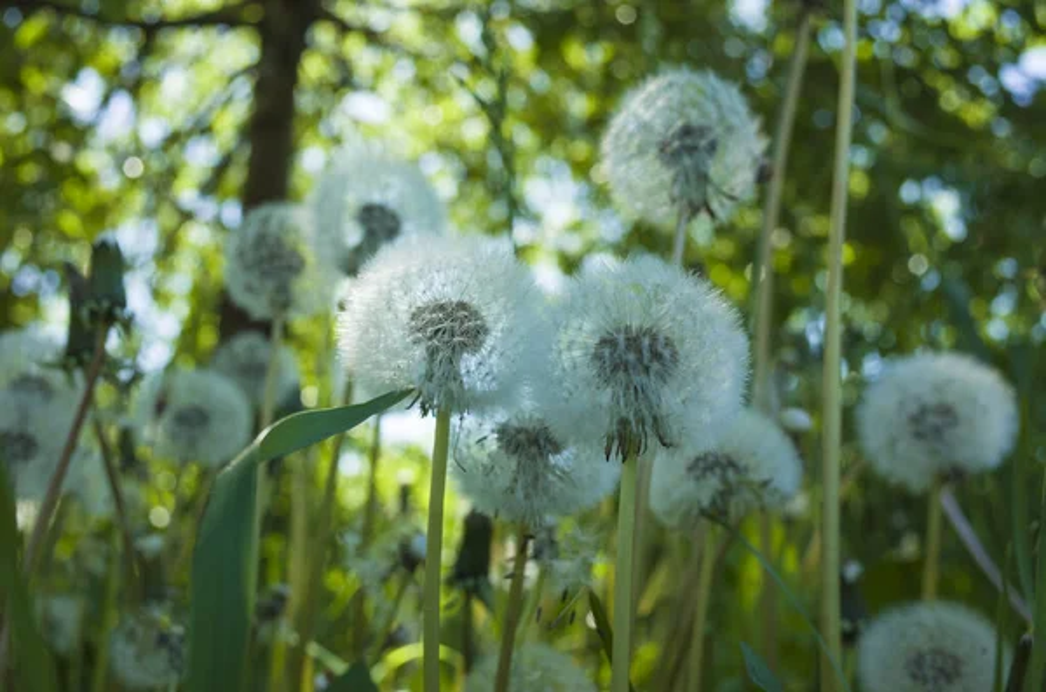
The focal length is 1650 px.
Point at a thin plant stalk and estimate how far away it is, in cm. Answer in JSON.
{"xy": [769, 293], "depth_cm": 48.2}
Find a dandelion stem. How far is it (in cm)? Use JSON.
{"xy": [65, 457], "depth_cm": 40.4}
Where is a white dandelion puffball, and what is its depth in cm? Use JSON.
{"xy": [441, 321], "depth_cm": 34.2}
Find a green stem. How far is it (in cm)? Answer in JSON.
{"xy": [933, 542], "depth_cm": 51.5}
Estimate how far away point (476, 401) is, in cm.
34.2
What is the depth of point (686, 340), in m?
0.34
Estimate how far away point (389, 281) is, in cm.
35.0
